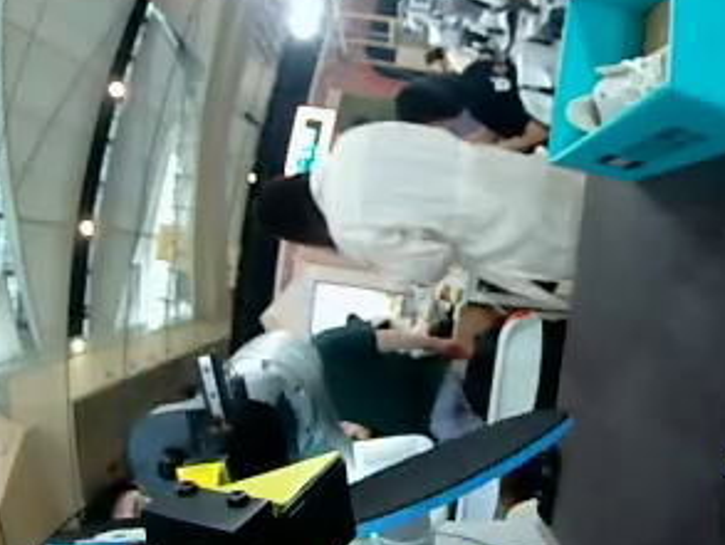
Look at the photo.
Q1. Camera-to-spot at (471, 214) range?
A1. 4.2 ft

Q2. Could you estimate how far the spot at (535, 92) is from the camera?
A2. 5.6 ft

Q3. Check whether the distance from the camera to the spot at (622, 115) is below 0.8 ft.
A3. no

Q4. Depth estimate for the spot at (389, 271), please.
A4. 4.5 ft

